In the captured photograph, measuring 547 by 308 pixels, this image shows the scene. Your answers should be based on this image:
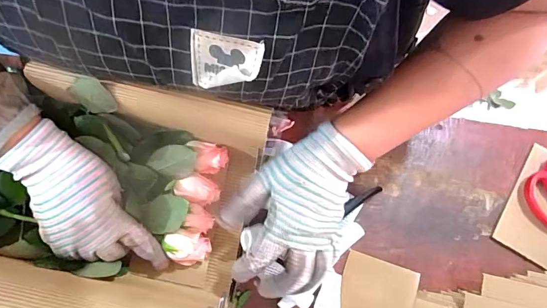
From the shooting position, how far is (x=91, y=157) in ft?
1.077

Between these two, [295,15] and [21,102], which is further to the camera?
[21,102]

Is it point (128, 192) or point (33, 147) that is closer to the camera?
point (33, 147)

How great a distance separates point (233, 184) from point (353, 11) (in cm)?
24.5

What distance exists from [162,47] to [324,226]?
186mm

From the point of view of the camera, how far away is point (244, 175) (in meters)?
0.403

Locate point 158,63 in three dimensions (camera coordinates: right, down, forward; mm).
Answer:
(-72, -56, 226)

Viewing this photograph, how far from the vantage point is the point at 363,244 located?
0.450 metres

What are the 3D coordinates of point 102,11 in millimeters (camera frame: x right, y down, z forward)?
(-94, -78, 199)

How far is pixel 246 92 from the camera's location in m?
0.245

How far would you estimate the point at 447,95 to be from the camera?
1.015 feet

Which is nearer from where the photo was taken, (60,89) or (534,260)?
(60,89)

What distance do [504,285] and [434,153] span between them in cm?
16.4

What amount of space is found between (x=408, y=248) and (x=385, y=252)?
2.9 cm

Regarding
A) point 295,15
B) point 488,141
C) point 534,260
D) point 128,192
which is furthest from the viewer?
point 488,141

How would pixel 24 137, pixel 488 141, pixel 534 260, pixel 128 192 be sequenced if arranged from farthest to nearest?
1. pixel 488 141
2. pixel 534 260
3. pixel 128 192
4. pixel 24 137

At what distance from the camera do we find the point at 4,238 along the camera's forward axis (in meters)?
0.347

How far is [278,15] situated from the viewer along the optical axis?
0.201 meters

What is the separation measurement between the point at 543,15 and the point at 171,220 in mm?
342

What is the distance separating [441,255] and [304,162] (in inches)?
9.68

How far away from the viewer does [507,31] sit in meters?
0.286

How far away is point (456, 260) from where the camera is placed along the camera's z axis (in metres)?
0.446

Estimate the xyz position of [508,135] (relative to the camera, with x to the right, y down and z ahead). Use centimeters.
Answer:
(29.7, -2.3, 48.9)
